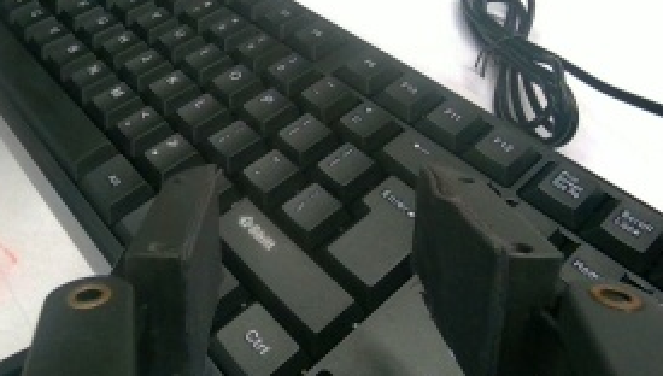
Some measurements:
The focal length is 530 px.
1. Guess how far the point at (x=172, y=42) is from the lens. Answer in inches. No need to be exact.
approx. 8 inches
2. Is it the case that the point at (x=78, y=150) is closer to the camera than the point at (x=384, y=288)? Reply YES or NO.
NO
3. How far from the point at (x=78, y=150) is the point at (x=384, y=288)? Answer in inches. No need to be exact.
approx. 4 inches
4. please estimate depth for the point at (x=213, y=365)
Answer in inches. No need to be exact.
approx. 5 inches
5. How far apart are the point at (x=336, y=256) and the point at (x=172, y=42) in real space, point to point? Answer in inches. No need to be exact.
approx. 5 inches
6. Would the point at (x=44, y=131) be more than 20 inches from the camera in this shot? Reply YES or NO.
NO
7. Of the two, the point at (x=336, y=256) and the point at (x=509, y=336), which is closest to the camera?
the point at (x=509, y=336)
